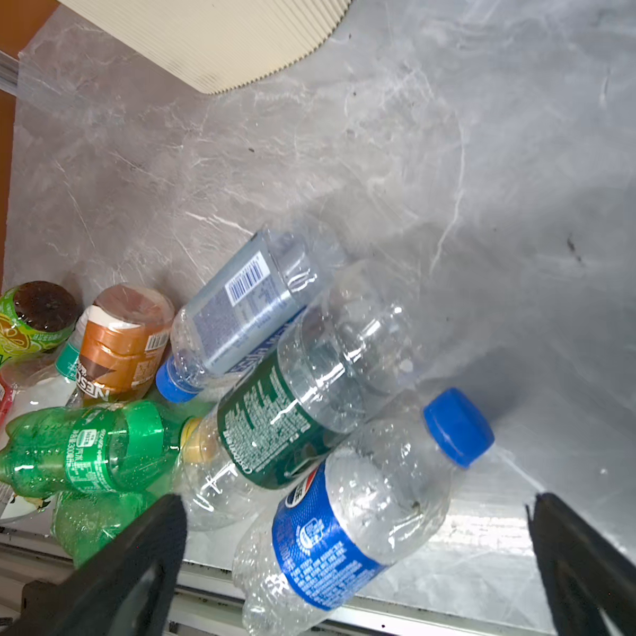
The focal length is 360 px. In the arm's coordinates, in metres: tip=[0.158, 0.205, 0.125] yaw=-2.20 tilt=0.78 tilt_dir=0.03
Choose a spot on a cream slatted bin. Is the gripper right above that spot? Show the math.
Cream slatted bin: pixel (218, 43)
Spot straight below the gripper: (439, 449)
Error right in the picture ~ -0.156 m
Error up in the picture ~ 0.254 m
Picture right, in the arm's axes = (cos(yaw), sin(yaw)) = (cos(-2.20), sin(-2.20)) = (-0.589, -0.808)
Picture up, in the arm's axes = (-sin(yaw), cos(yaw)) = (0.808, -0.589)
Move = error right * picture right + error up * picture up = -0.156 * (-0.589, -0.808) + 0.254 * (0.808, -0.589) = (0.297, -0.024) m
Goal = tip + move = (0.158, 0.205) + (0.297, -0.024) = (0.455, 0.181) m
Distance to move = sqrt(0.297**2 + (-0.024)**2) = 0.298 m
Lined up (within 0.02 m)? 0.298 >= 0.02, so no
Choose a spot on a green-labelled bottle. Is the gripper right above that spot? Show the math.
Green-labelled bottle: pixel (105, 447)
Spot straight below the gripper: (439, 449)
Error right in the picture ~ -0.226 m
Error up in the picture ~ -0.019 m
Picture right, in the arm's axes = (cos(yaw), sin(yaw)) = (cos(-2.20), sin(-2.20)) = (-0.589, -0.808)
Picture up, in the arm's axes = (-sin(yaw), cos(yaw)) = (0.808, -0.589)
Move = error right * picture right + error up * picture up = -0.226 * (-0.589, -0.808) + (-0.019) * (0.808, -0.589) = (0.118, 0.194) m
Goal = tip + move = (0.158, 0.205) + (0.118, 0.194) = (0.276, 0.399) m
Distance to move = sqrt(0.118**2 + 0.194**2) = 0.227 m
Lined up (within 0.02 m)? 0.227 >= 0.02, so no
